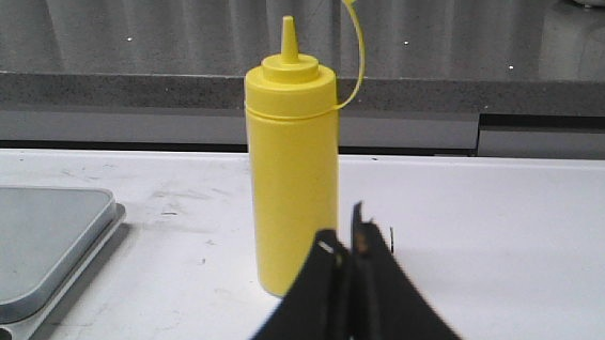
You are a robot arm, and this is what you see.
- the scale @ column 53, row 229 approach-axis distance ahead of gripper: 25.4 cm.
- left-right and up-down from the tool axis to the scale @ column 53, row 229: 22.4 cm left; 14.9 cm down.
